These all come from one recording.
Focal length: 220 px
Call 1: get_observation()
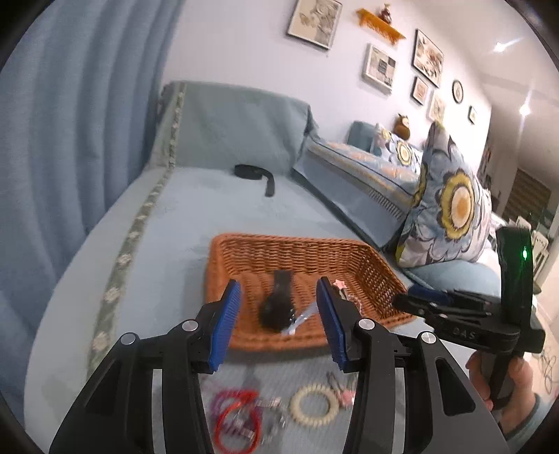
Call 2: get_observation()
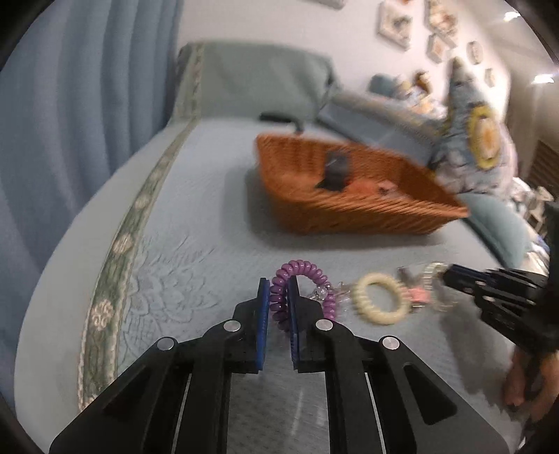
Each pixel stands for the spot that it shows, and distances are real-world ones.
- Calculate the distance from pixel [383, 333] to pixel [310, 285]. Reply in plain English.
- The estimated distance from pixel [310, 285] to pixel [383, 333] is 7.4 centimetres.
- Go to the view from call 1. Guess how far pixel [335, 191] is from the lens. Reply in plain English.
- The estimated depth of pixel [335, 191] from the camera is 81.1 centimetres.
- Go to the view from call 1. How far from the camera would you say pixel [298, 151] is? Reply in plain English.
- The z-distance from the camera to pixel [298, 151] is 110.2 centimetres.
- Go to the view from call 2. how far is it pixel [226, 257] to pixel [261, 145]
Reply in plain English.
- Straight-line distance, pixel [226, 257] to pixel [261, 145]: 14.9 centimetres.
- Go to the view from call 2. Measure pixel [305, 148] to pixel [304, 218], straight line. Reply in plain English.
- Pixel [305, 148] and pixel [304, 218] sit about 16.7 centimetres from each other.
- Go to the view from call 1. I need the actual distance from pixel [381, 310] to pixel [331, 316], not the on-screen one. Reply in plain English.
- Pixel [331, 316] lies at a distance from pixel [381, 310] of about 28.1 centimetres.
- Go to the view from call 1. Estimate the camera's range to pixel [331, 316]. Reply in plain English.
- From where the picture was taken, pixel [331, 316] is about 9.3 centimetres away.
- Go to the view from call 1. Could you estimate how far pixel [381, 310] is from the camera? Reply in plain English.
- The distance from the camera to pixel [381, 310] is 31.4 centimetres.
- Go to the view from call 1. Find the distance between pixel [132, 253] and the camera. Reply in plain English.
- The depth of pixel [132, 253] is 32.7 centimetres.
